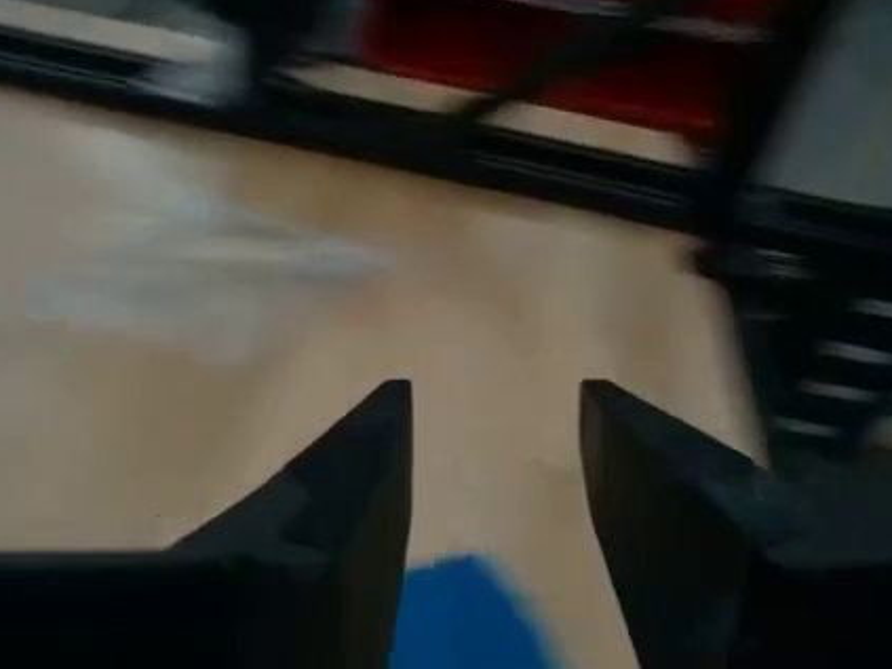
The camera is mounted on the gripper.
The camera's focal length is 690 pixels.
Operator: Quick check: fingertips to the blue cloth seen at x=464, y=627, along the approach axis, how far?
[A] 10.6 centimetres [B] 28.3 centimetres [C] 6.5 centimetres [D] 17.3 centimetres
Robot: A
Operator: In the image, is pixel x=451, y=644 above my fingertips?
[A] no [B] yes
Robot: A
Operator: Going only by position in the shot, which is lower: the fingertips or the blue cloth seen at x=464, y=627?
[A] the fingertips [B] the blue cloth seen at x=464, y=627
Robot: B
